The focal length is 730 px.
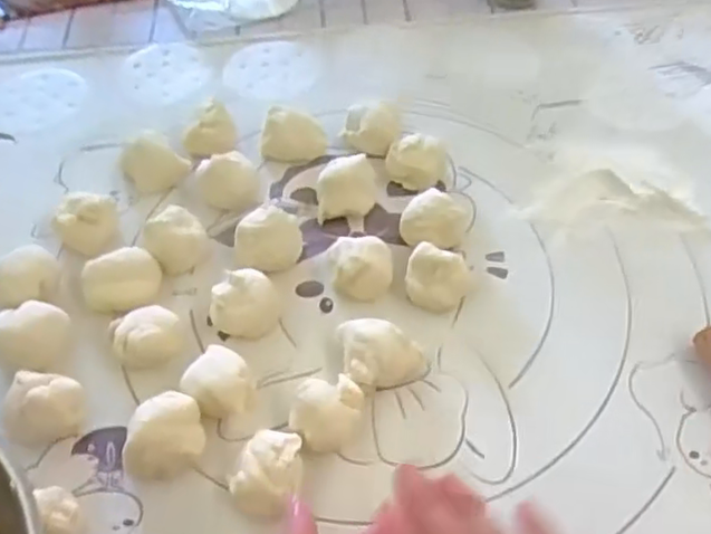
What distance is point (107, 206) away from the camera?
0.530 m

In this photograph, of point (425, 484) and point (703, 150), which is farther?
point (703, 150)

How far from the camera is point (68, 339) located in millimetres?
474

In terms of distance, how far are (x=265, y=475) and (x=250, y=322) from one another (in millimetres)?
104

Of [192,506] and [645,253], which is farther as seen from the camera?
[645,253]

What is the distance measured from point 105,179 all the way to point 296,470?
0.311 meters

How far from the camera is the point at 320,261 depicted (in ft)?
1.689

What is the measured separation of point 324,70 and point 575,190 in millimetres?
245

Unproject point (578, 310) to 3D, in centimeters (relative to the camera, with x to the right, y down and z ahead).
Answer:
(14.9, 2.9, 48.8)

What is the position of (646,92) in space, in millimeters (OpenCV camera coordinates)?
(250, -150, 626)

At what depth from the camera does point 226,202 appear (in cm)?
55.0

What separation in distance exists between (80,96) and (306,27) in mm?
216

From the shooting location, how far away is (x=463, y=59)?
25.58 inches

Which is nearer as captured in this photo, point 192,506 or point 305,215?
point 192,506

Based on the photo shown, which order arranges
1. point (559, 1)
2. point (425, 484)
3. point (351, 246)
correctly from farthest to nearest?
point (559, 1)
point (351, 246)
point (425, 484)

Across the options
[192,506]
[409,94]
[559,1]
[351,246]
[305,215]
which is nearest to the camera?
[192,506]

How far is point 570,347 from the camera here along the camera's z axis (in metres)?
0.470

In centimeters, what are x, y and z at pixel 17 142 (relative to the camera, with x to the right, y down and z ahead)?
(-28.0, -10.3, 60.3)

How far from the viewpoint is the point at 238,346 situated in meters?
0.483

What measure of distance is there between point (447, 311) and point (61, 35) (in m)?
0.474

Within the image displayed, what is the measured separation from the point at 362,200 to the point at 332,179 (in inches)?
1.07

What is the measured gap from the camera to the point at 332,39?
26.69 inches

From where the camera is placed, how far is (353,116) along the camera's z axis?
0.574 meters
